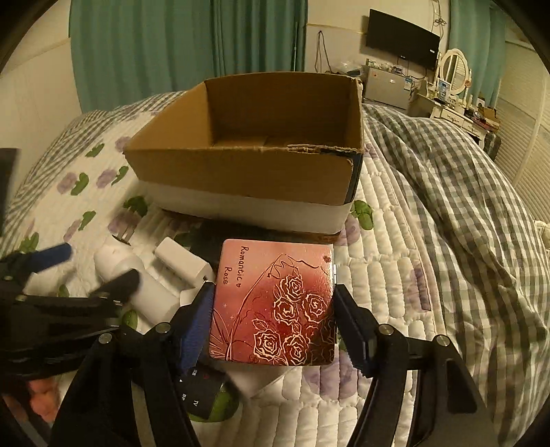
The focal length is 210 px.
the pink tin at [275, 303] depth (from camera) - 105 mm
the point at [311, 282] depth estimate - 111 mm
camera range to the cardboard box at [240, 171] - 140 mm
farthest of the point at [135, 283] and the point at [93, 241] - The point at [93, 241]
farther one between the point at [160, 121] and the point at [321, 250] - The point at [160, 121]
